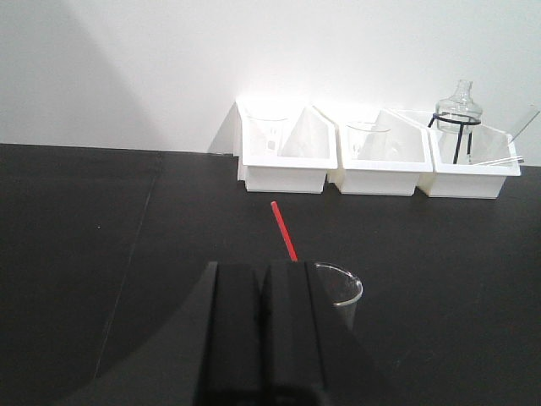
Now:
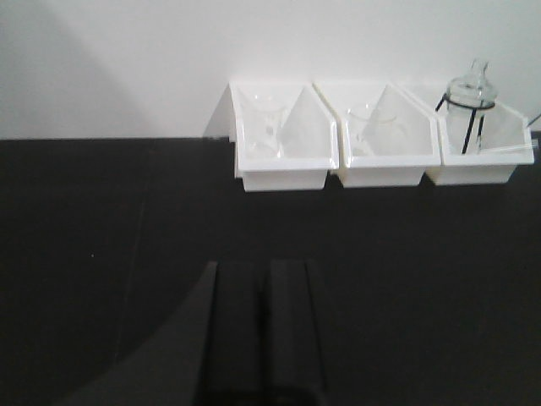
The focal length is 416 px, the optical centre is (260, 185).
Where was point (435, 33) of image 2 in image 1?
[424, 65]
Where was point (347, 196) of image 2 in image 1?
[345, 198]
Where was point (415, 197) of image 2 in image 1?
[410, 204]
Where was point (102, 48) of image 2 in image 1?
[121, 62]
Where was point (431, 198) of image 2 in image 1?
[425, 204]
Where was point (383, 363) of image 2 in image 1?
[382, 318]
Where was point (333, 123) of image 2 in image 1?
[332, 127]
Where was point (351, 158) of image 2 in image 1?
[348, 161]
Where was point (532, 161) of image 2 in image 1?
[518, 173]
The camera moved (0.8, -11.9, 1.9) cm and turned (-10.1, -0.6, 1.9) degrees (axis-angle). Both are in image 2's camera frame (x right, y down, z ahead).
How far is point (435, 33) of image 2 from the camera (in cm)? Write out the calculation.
Same point in image 1: (424, 65)
Lens distortion: small
Corrected for the turn = (424, 65) rotated by (10.1, 0.6, -1.9) degrees = (435, -26)
Shift in y = -26 - 33 = -59 px
Pixels from centre = -26 - 185 = -211 px
Depth = (focal length * move down - pixels from centre * move ahead) / shift = (416 * (-11.9) - (-211) * 1.9) / (-59) = (-4950.4 - (-400.9)) / (-59) = -4549.5 / (-59) = 77.1 cm
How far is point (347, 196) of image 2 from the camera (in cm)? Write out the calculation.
Same point in image 1: (345, 198)
Lens distortion: small
Corrected for the turn = (345, 198) rotated by (10.1, 0.6, -1.9) degrees = (350, 121)
Shift in y = 121 - 196 = -75 px
Pixels from centre = 121 - 185 = -64 px
Depth = (focal length * move down - pixels from centre * move ahead) / shift = (416 * (-11.9) - (-64) * 1.9) / (-75) = (-4950.4 - (-121.6)) / (-75) = -4828.8 / (-75) = 64.4 cm
